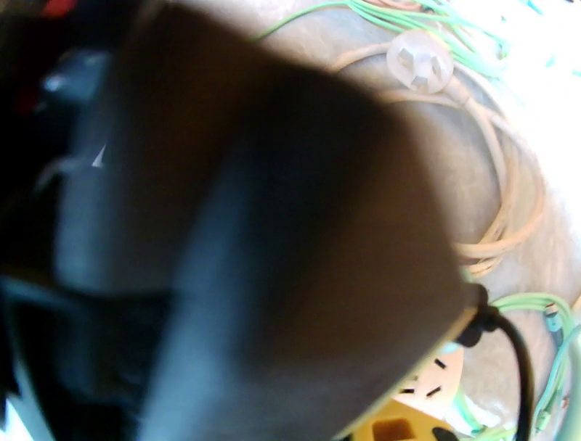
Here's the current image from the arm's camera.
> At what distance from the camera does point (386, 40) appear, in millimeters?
152 mm or so.
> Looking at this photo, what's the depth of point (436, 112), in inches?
Around 5.9 in.
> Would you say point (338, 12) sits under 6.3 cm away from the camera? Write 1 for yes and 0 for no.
0
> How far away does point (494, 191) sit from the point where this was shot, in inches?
Somewhere near 5.8 in.
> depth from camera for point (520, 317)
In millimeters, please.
Point (520, 317) sits about 144 mm away.
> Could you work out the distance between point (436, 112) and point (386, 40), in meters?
Approximately 0.056 m.
